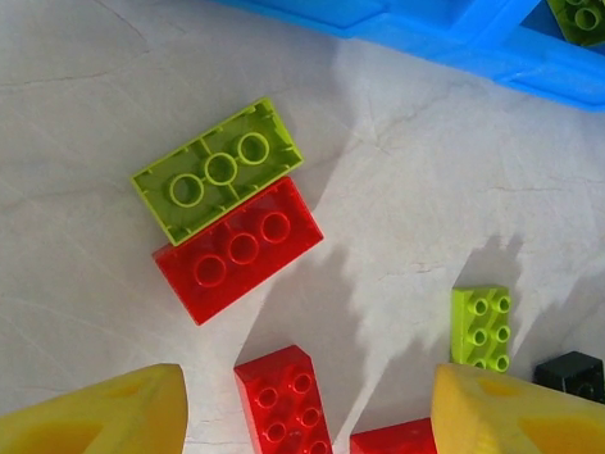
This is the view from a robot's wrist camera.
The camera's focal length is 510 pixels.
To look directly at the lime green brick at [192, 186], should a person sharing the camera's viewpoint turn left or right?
Left.
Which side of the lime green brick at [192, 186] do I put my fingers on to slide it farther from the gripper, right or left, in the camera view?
Right.
